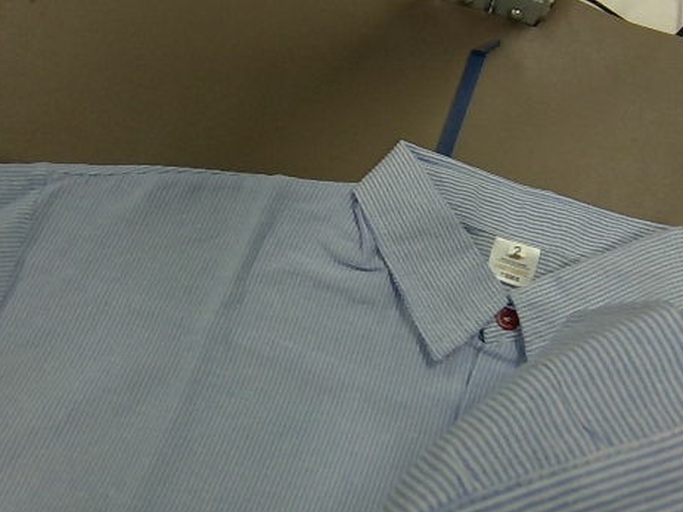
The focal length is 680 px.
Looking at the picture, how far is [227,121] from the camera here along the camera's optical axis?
1.340 feet

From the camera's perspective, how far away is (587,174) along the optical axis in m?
0.397

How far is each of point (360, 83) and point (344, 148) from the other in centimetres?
4.6

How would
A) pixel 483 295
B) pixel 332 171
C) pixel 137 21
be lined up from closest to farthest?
pixel 483 295 → pixel 332 171 → pixel 137 21

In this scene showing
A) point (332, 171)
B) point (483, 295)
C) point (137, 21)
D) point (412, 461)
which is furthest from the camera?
point (137, 21)

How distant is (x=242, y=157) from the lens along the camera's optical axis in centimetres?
40.0

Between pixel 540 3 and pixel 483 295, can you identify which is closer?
pixel 483 295

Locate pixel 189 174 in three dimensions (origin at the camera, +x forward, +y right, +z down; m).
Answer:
(0.391, -0.086, -0.046)

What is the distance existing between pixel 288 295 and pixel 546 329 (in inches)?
5.47

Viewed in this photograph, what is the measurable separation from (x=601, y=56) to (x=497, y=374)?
0.217 meters

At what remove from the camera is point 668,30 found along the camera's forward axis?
553mm

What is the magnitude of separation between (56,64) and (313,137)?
6.49 inches

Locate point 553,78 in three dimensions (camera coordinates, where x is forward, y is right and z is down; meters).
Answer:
(0.420, 0.132, -0.110)

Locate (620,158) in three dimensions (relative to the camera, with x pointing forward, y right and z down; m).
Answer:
(0.401, 0.166, -0.058)

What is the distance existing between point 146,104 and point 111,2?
8.0 cm

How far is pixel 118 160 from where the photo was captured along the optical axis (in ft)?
1.308

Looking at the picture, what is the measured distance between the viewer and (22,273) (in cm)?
37.3

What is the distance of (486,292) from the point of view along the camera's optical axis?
0.368m

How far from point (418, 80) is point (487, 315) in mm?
154

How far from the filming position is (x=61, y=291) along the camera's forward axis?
0.368 m

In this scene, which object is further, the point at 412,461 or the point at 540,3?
the point at 540,3

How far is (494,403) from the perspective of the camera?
0.197 metres
